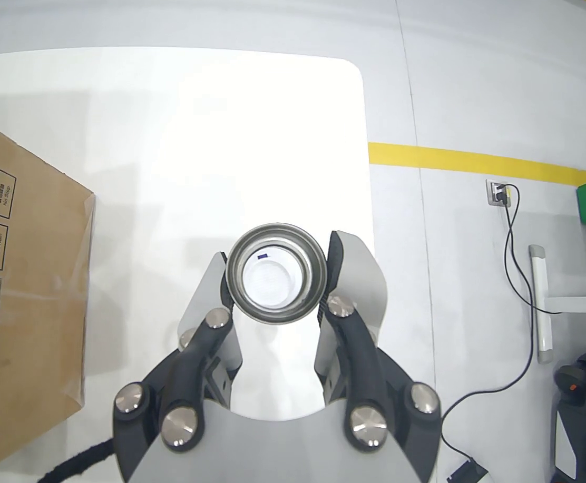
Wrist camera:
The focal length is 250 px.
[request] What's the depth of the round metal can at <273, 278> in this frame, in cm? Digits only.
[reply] 10.4
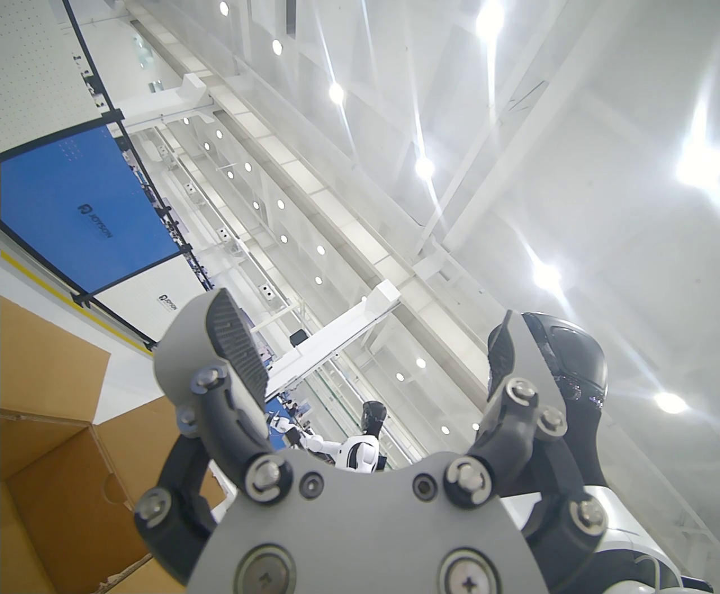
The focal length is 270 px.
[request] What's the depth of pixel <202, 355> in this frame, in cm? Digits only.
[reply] 8.3
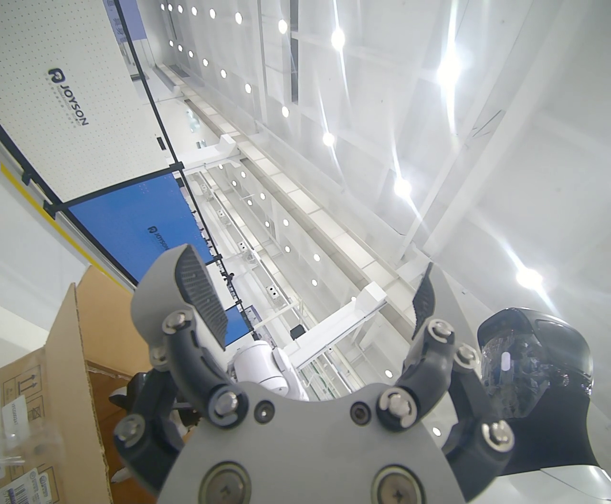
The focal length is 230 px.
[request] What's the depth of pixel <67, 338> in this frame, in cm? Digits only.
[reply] 20.0
